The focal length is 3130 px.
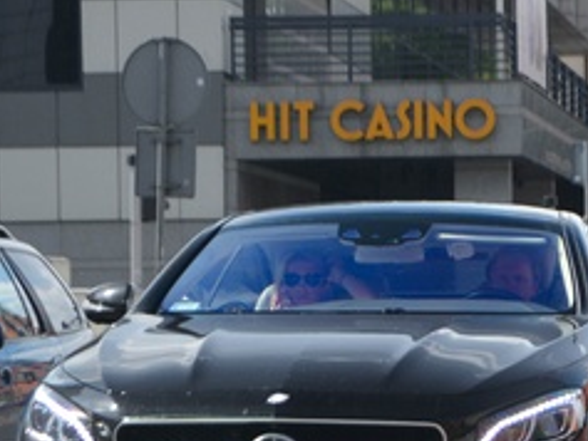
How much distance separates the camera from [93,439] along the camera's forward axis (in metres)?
10.1

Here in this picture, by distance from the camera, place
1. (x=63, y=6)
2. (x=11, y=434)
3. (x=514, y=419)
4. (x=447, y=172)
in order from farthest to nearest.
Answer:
(x=447, y=172) → (x=63, y=6) → (x=11, y=434) → (x=514, y=419)

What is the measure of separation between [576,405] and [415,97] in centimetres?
3916

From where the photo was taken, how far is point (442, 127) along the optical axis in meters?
49.2

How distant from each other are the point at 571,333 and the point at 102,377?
1702mm

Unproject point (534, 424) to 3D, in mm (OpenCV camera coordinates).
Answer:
(777, 660, 10086)

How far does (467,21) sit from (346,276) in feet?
129

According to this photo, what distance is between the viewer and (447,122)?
49.3 m

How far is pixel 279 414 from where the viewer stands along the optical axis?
9.92m

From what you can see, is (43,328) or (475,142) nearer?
(43,328)

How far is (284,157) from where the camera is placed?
48.5 meters

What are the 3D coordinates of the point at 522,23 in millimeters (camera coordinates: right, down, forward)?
(3971, -3432, 54576)

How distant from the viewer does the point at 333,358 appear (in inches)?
403

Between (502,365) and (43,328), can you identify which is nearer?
(502,365)

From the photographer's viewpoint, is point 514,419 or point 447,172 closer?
point 514,419

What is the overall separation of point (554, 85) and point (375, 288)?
183ft

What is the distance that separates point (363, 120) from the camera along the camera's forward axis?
48987 mm

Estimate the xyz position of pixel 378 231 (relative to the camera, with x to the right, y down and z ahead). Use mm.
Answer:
(314, 41, 11674)

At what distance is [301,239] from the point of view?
11692 millimetres

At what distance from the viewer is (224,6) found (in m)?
47.4

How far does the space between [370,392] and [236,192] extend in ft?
128

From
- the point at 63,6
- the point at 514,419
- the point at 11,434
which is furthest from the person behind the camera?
the point at 63,6

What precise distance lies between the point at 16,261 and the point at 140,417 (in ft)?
17.7
